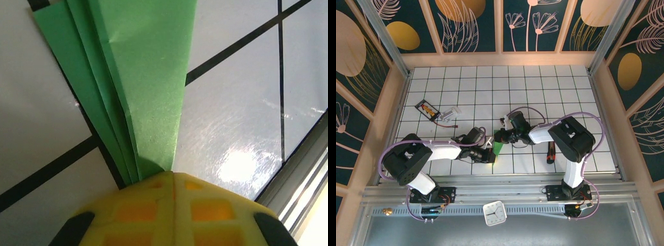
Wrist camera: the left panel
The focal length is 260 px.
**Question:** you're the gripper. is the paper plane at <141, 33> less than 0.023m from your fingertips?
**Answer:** no

